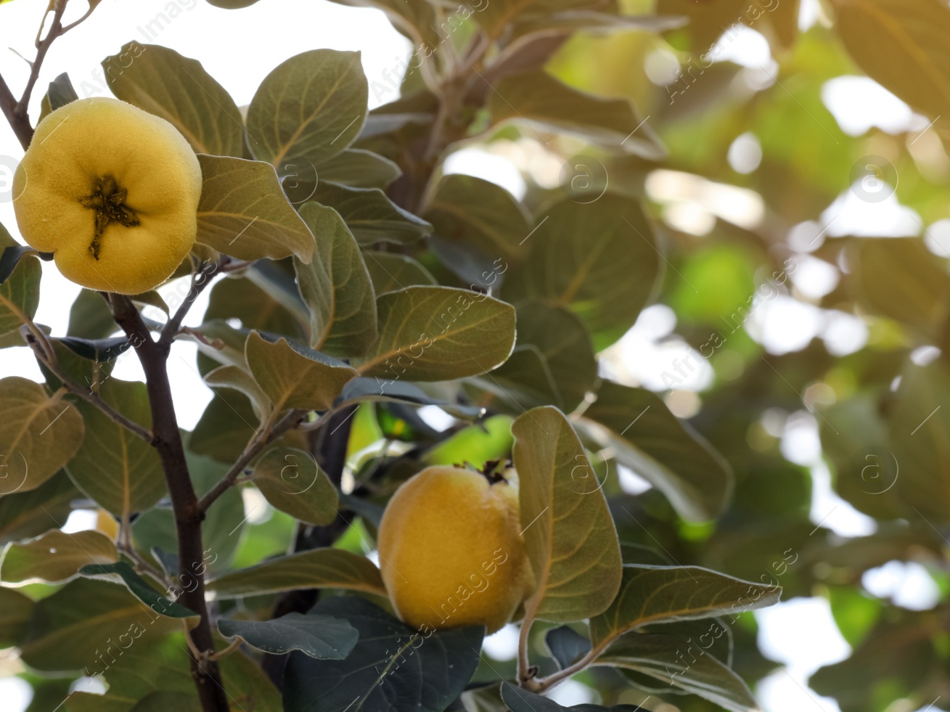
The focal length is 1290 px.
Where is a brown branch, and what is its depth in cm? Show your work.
Location: (250, 456)
Edge pixels: (198, 508), (296, 410)
Span in pixels = √((296 − 198)² + (508 − 410)²) = 139 px
Actual span ≈ 5.8 cm
Depth = focal length × actual span ÷ span in pixels = 1290 × 5.8 ÷ 139 = 53.8 cm
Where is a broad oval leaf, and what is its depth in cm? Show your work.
Location: (563, 522)
Edge pixels: (542, 408), (581, 619)
Span in pixels = √((581 − 542)² + (619 − 408)²) = 215 px
Actual span ≈ 9.0 cm
Depth = focal length × actual span ÷ span in pixels = 1290 × 9.0 ÷ 215 = 54.0 cm
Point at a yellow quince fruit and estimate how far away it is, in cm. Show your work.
Location: (110, 194)
Edge pixels: (54, 111), (163, 280)
Span in pixels = √((163 − 54)² + (280 − 111)²) = 201 px
Actual span ≈ 7.4 cm
Depth = focal length × actual span ÷ span in pixels = 1290 × 7.4 ÷ 201 = 47.5 cm
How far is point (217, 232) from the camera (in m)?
0.50
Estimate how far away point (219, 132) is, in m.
0.57
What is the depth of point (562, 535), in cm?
54.5
